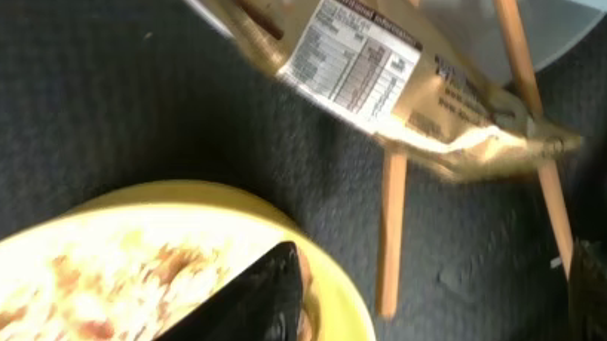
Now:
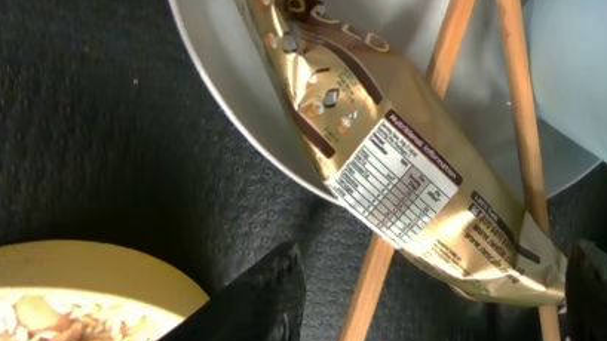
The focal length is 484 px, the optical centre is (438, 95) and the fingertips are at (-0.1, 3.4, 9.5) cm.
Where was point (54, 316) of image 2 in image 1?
[154, 250]
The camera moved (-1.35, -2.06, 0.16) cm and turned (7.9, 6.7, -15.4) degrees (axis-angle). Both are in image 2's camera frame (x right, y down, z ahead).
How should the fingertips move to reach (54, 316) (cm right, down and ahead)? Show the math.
Match in image 1: (154, 250)
Lens distortion: small
Without the rotation = (154, 250) rotated by (-7.9, -6.7, 15.4) degrees = (10, 242)
Disparity in y = 242 - 316 = -74 px
Pixels from centre = 242 - 95 = 147 px
Depth = (focal length · move down - pixels from centre · move ahead) / disparity = (484 · (-2.06) - 147 · 0.16) / (-74) = (-997.04 - 23.52) / (-74) = -1020.56 / (-74) = 13.8 cm
Right of the camera ≈ -11.1 cm
Down from the camera ≈ 6.4 cm
From the fingertips = (right, down, depth) - fingertips = (-11.1, 6.4, 13.8) - (-0.1, 3.4, 9.5) = (-11.0, 3.0, 4.3) cm
Between the fingers? no
